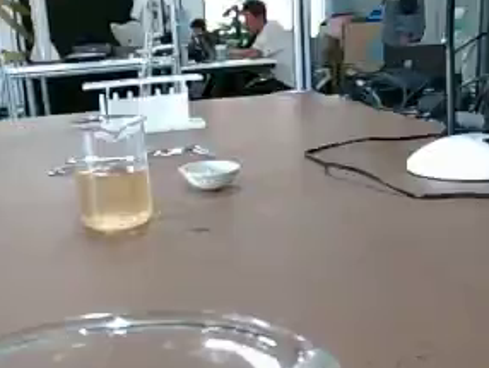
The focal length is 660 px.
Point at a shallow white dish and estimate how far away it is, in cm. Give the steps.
Position in the image: (207, 175)
Opposite edges: (183, 175), (236, 175)
Size in pixels = 236 - 183 = 53 px
Physical size ≈ 5.9 cm
Distance = focal length · physical size / size in pixels = 660 · 5.9 / 53 = 73.5 cm
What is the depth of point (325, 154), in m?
0.92
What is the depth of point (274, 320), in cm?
40.9
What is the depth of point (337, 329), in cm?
39.2
